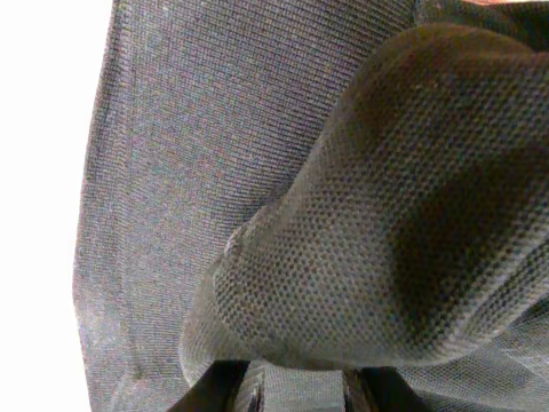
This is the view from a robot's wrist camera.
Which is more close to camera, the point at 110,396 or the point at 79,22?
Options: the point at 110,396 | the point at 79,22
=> the point at 79,22
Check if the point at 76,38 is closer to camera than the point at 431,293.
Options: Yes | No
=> No
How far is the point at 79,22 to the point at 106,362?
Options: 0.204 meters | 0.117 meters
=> 0.117 meters
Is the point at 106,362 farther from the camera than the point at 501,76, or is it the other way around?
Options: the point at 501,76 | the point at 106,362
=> the point at 106,362
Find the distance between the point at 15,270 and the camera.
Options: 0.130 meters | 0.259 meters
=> 0.130 meters
